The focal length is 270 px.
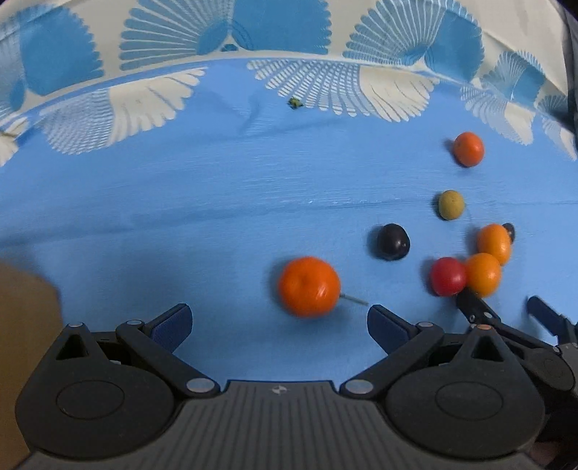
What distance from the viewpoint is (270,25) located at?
261 mm

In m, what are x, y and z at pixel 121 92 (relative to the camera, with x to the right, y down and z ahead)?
(-0.196, -0.169, 0.240)

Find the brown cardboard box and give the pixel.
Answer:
(24, 325)

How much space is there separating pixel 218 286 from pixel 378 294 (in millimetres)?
110

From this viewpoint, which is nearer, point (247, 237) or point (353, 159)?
point (247, 237)

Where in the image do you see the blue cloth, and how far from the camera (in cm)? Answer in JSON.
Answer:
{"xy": [180, 202], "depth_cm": 19.8}

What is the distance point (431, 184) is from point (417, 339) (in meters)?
0.195

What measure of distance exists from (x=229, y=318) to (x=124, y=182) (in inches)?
5.92

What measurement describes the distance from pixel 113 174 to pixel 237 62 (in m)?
0.189

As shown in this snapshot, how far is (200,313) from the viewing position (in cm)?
16.5

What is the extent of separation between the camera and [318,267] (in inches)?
6.20

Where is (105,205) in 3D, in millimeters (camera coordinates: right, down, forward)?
(-157, -26, 191)

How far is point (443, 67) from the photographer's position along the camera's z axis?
0.334 meters

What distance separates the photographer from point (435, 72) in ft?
1.108

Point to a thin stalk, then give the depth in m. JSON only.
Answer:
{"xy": [354, 299], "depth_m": 0.178}

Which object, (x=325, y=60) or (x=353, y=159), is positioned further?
(x=325, y=60)

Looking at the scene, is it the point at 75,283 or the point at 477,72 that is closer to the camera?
the point at 75,283

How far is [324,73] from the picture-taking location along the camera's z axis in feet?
0.931

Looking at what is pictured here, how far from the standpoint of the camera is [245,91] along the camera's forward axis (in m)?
0.252

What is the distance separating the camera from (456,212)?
20.5 cm
